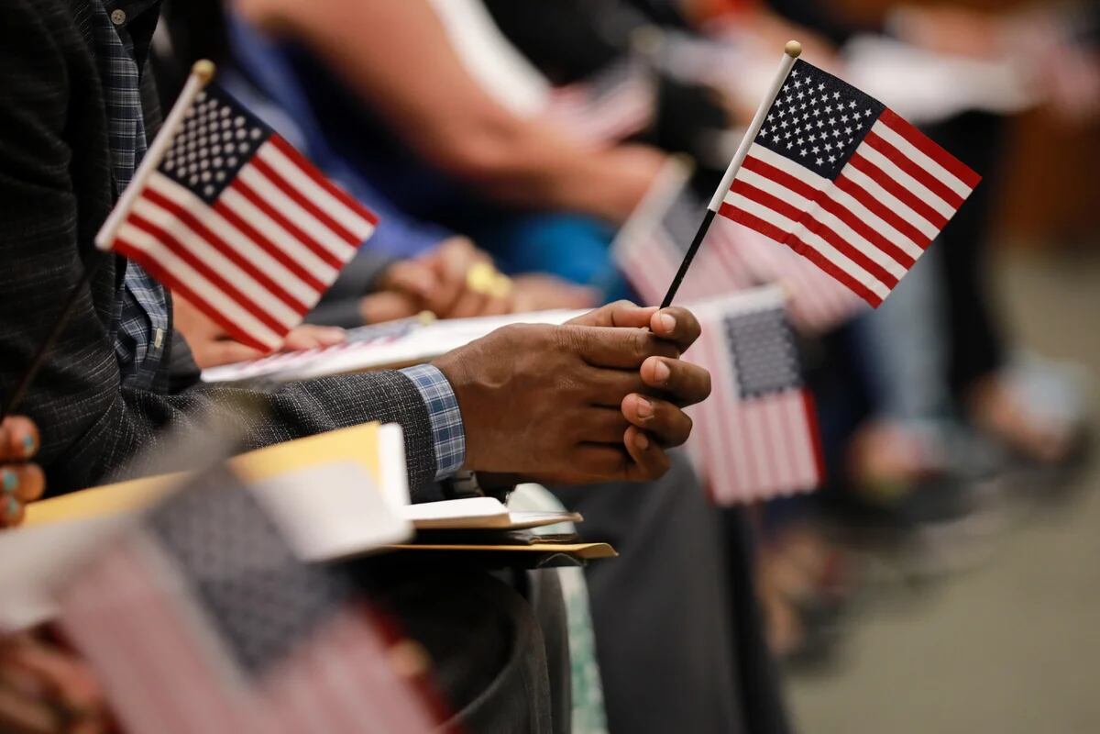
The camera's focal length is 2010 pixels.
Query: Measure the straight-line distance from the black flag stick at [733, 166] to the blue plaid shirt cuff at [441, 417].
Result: Around 0.230m.
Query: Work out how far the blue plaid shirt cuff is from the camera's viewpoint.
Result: Around 1.213m.
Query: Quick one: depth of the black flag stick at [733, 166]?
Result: Around 1.174m.
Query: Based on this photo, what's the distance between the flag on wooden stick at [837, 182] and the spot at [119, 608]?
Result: Around 0.513m.
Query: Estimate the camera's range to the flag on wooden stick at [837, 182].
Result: Around 1.202m.
